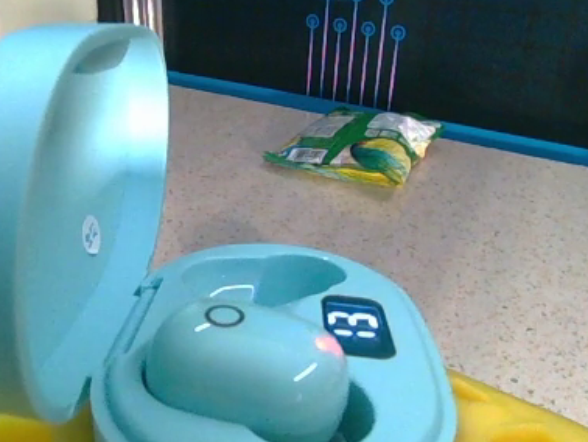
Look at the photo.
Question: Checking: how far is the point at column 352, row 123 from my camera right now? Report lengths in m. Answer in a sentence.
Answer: From the lens, the point at column 352, row 123 is about 0.597 m away.

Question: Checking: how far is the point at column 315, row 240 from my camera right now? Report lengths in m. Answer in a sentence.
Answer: From the lens, the point at column 315, row 240 is about 0.465 m away.

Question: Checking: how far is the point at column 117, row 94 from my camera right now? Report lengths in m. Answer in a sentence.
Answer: From the lens, the point at column 117, row 94 is about 0.082 m away.

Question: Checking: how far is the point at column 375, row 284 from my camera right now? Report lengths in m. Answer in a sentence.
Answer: From the lens, the point at column 375, row 284 is about 0.090 m away.

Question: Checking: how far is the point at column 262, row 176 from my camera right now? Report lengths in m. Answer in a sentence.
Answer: From the lens, the point at column 262, row 176 is about 0.556 m away.

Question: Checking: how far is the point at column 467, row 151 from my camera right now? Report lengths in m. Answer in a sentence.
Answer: From the lens, the point at column 467, row 151 is about 0.627 m away.

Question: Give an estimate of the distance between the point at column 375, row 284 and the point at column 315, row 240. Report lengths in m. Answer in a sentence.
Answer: Between the point at column 375, row 284 and the point at column 315, row 240, the distance is 0.375 m.

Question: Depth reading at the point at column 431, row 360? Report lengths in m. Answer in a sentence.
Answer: By my estimate, the point at column 431, row 360 is 0.072 m from the camera.

